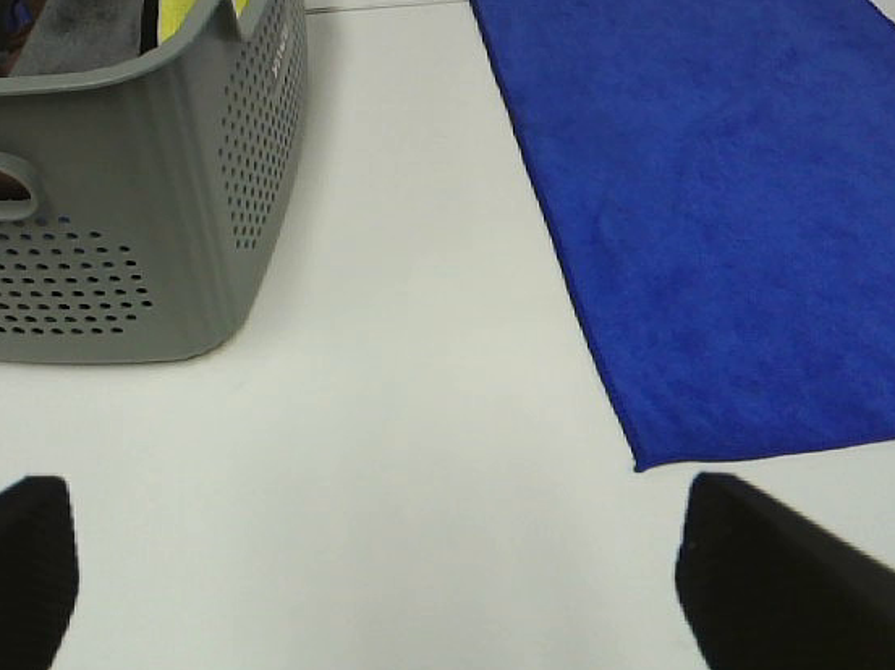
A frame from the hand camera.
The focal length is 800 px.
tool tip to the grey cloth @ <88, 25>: 420 millimetres.
